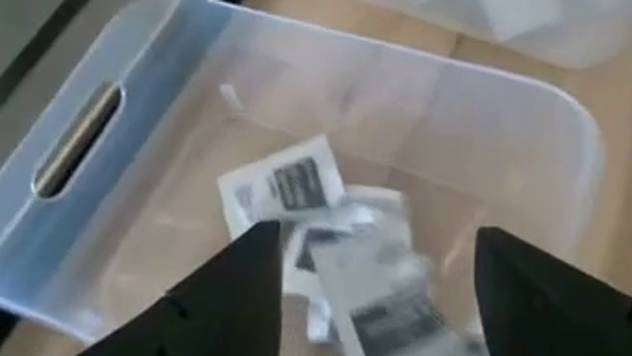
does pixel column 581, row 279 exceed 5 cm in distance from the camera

Yes.

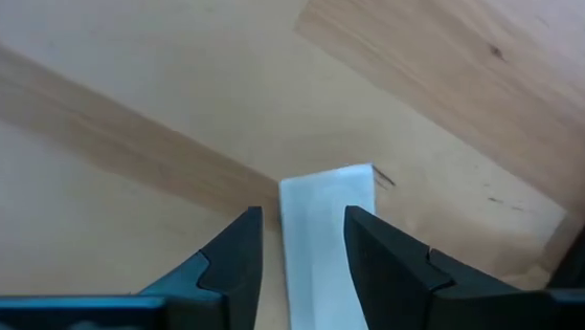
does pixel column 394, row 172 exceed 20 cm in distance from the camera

No.

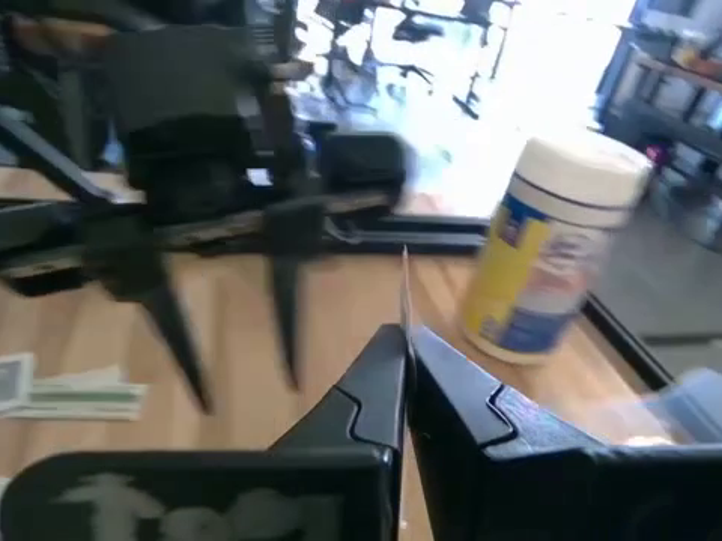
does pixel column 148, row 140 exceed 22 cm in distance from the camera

No.

